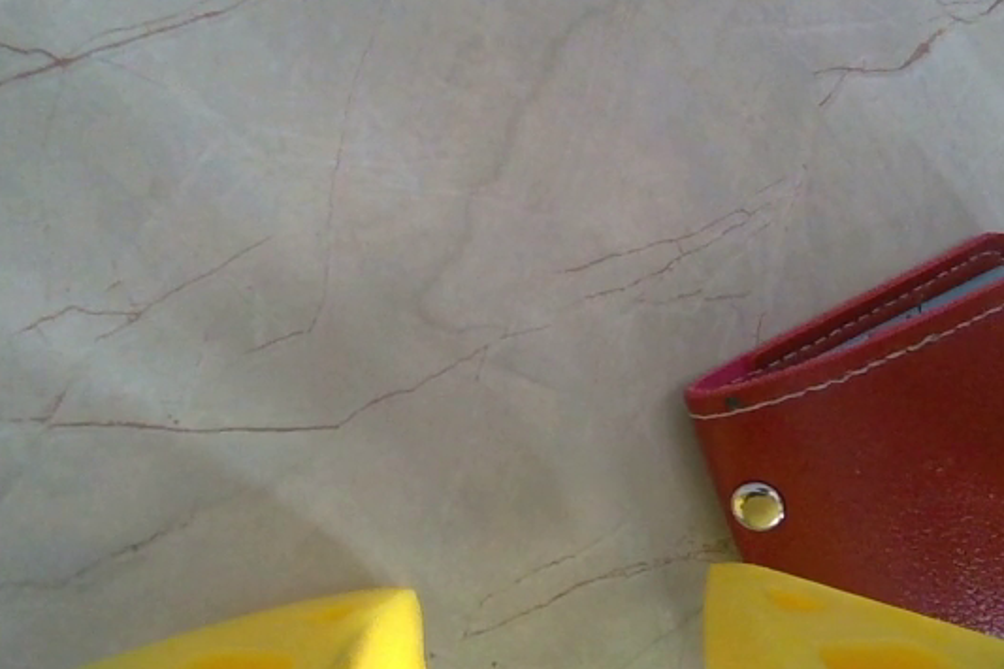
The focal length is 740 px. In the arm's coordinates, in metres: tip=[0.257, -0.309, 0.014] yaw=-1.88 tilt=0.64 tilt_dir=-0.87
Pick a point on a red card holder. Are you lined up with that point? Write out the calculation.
Red card holder: pixel (959, 462)
Where the gripper would land if it went straight down: (538, 592)
Offset right in the image ≈ 0.055 m
Offset up in the image ≈ 0.016 m
Image right, in the arm's axes = (cos(yaw), sin(yaw)) = (cos(-1.88), sin(-1.88)) = (-0.304, -0.953)
Image up, in the arm's axes = (-sin(yaw), cos(yaw)) = (0.953, -0.304)
Move = offset right × image right + offset up × image up = 0.055 × (-0.304, -0.953) + 0.016 × (0.953, -0.304) = (-0.001, -0.057) m
New position = tip + move = (0.257, -0.309) + (-0.001, -0.057) = (0.256, -0.366) m
Length of the move = √((-0.001)² + (-0.057)²) = 0.057 m
Lined up (within 0.02 m)? 0.057 ≥ 0.02, so no
